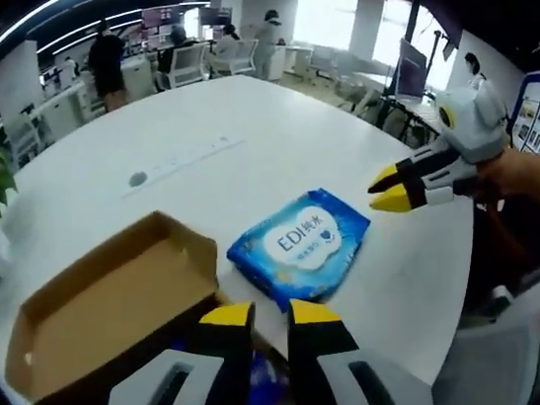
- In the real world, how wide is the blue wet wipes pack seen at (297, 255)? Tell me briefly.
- Approximately 11.8 cm.
